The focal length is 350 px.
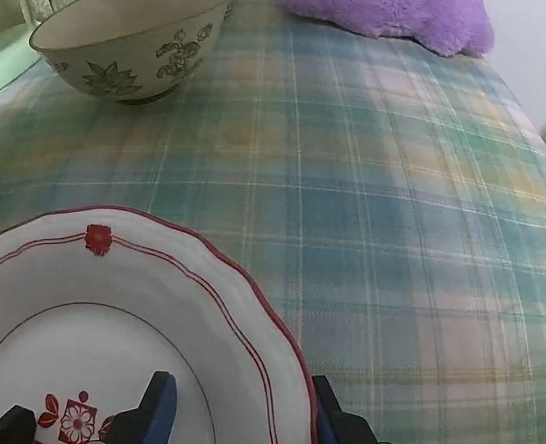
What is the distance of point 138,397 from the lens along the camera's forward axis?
0.364ft

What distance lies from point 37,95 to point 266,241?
0.780 ft

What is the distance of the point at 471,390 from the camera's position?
4.85 inches

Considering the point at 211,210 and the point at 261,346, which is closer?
the point at 261,346

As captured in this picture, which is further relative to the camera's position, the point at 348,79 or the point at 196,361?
the point at 348,79

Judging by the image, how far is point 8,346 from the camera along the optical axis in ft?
0.383

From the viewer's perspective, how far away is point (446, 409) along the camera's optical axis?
0.388 ft

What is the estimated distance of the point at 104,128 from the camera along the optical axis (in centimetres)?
20.3

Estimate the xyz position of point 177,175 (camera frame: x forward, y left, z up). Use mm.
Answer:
(179, 49, 25)

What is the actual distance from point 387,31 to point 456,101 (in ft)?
0.334

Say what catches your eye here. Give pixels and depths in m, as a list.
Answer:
- checked worktop (414, 244): 0.164 m

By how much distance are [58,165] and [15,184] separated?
32 mm

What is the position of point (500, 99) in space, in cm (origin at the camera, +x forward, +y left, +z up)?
(26.5, -20.9, 12.4)

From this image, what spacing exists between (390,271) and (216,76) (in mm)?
176

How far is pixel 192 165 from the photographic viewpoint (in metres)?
0.184

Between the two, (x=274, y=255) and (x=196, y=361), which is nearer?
(x=196, y=361)

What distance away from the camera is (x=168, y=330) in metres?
0.121

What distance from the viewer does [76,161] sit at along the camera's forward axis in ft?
0.611
